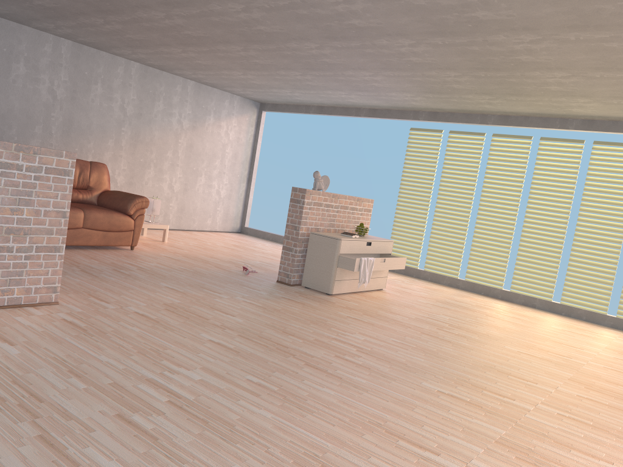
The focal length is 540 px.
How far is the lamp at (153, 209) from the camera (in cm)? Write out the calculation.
Edges: (154, 197), (151, 222)
Actual size ≈ 35.0 cm
Size in the image = √((154 - 151)² + (222 - 197)²) = 25 px
Depth = focal length · actual size / size in the image = 540 · 35.0 / 25 = 756.0 cm
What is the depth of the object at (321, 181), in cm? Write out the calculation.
Edges: (317, 170), (317, 190)
Actual size ≈ 22.3 cm
Size in the image = 190 - 170 = 20 px
Depth = focal length · actual size / size in the image = 540 · 22.3 / 20 = 602.1 cm
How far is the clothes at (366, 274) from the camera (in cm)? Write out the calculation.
Edges: (370, 257), (366, 287)
Actual size ≈ 32.1 cm
Size in the image = √((370 - 366)² + (287 - 257)²) = 30 px
Depth = focal length · actual size / size in the image = 540 · 32.1 / 30 = 577.8 cm
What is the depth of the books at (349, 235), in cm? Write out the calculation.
Edges: (341, 233), (359, 236)
Actual size ≈ 20.2 cm
Size in the image = √((359 - 341)² + (236 - 233)²) = 18 px
Depth = focal length · actual size / size in the image = 540 · 20.2 / 18 = 606.0 cm
